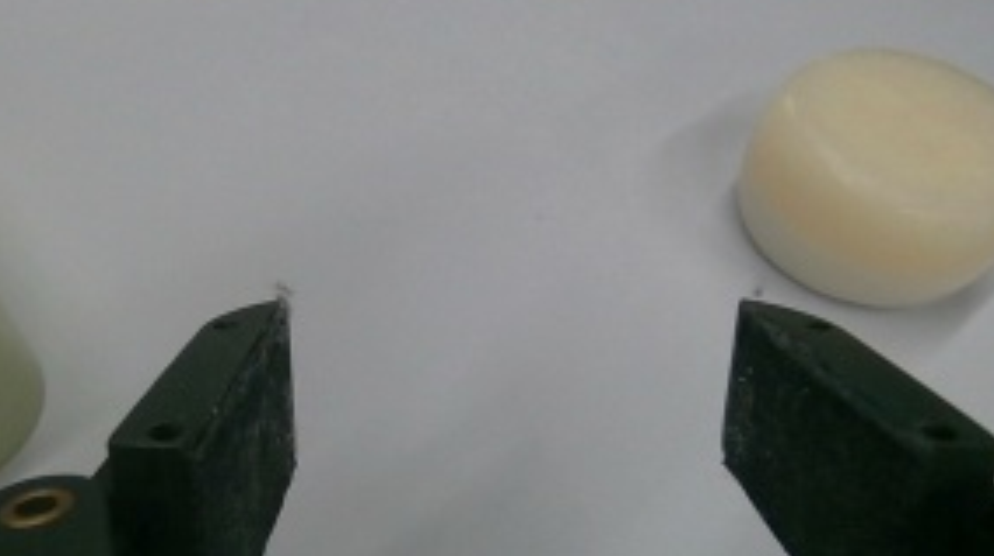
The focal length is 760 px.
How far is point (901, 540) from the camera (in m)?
0.069
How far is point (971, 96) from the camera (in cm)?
18.4
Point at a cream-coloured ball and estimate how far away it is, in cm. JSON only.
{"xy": [897, 159], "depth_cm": 17.3}
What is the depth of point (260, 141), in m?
0.221
